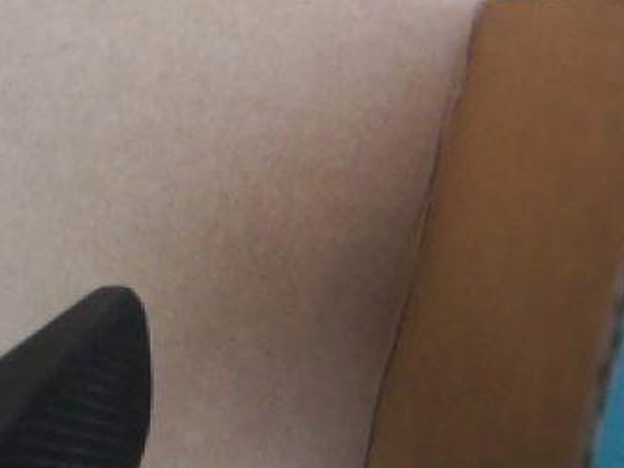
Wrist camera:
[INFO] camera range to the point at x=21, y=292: 175 mm
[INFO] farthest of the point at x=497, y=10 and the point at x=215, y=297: The point at x=215, y=297
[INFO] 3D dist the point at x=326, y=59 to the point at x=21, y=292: 70 mm
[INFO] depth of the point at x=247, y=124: 157 mm
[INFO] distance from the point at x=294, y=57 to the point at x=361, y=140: 18 mm
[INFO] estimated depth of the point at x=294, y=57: 152 mm
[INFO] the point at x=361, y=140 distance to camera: 154 mm
